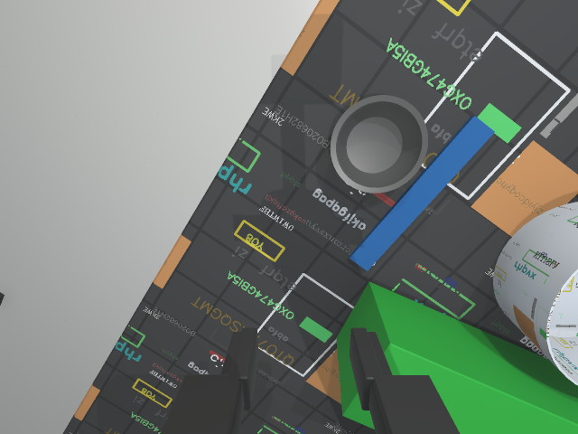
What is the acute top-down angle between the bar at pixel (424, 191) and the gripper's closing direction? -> About 54°.
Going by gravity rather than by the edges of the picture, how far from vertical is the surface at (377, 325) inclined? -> About 0°.
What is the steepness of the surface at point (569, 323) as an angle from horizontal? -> About 0°.
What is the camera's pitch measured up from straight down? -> About 17°.
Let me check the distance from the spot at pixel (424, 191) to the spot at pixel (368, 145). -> About 2.0 inches.
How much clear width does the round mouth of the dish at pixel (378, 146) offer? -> About 2.2 inches.
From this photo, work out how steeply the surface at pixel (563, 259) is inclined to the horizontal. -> About 89°.
